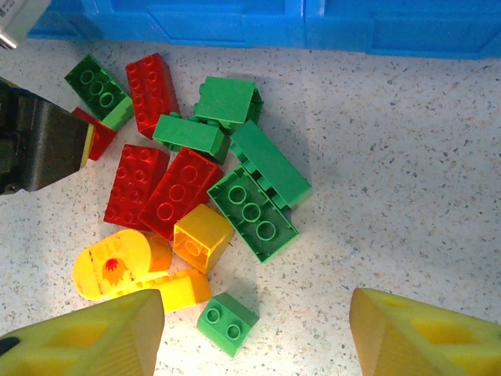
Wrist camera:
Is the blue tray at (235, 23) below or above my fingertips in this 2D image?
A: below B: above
B
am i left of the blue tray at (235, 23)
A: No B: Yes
A
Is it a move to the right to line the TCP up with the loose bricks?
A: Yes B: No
B
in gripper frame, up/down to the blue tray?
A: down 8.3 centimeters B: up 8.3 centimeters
B
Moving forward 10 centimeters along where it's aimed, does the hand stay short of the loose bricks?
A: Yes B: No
A
